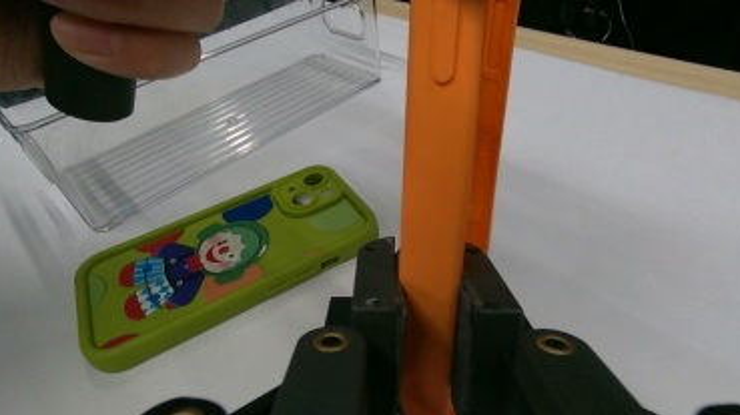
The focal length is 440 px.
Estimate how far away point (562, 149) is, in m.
0.280
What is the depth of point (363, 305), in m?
0.076
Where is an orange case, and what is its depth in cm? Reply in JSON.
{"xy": [462, 29], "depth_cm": 6.7}
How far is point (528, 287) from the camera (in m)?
0.207
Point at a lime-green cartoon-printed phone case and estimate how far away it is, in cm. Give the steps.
Position in the image: (167, 285)
Edge pixels: (78, 328), (351, 193)
Span in pixels = sqrt((351 - 78)**2 + (328 - 193)**2) = 305 px
Real span ~ 15.0 cm
Distance from the camera = focal length * real span / span in pixels = 440 * 15.0 / 305 = 21.6 cm
